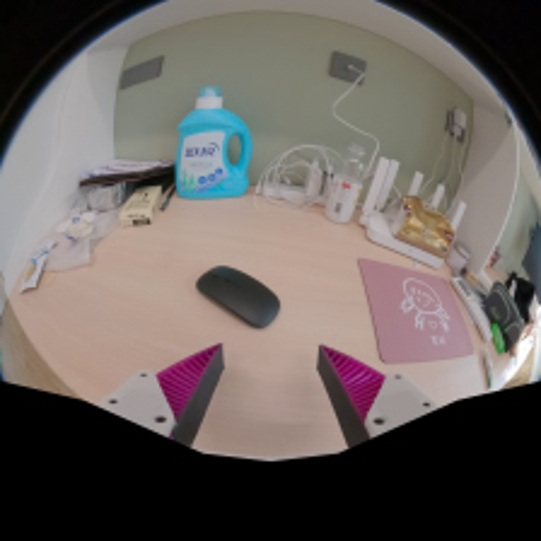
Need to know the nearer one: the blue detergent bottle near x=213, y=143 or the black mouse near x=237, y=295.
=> The black mouse
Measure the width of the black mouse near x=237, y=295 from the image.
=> 0.051 meters
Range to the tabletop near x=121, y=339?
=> 0.193 meters
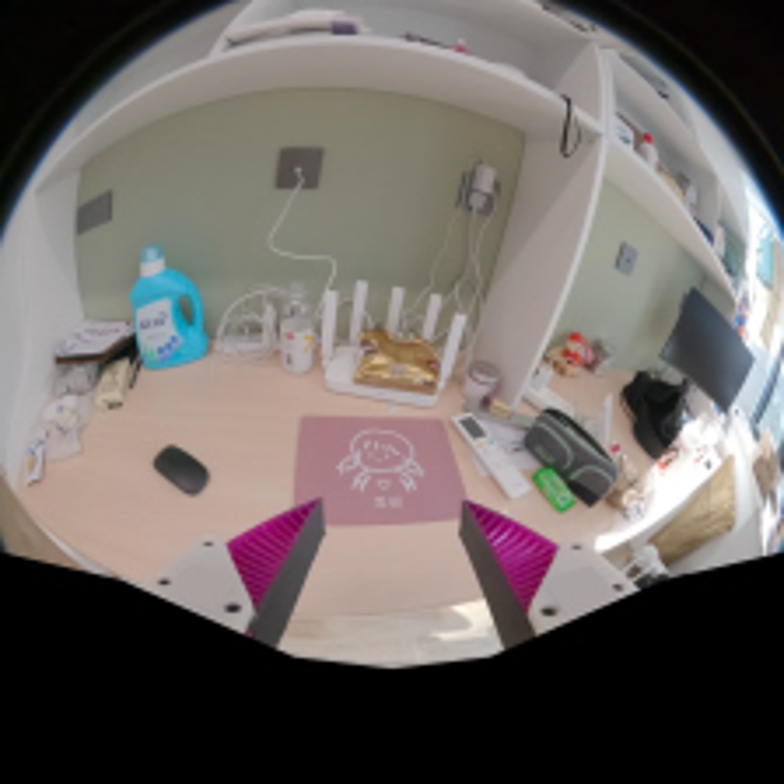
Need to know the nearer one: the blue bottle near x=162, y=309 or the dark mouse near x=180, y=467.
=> The dark mouse
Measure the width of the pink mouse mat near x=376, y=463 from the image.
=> 0.257 meters
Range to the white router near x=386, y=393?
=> 0.580 meters
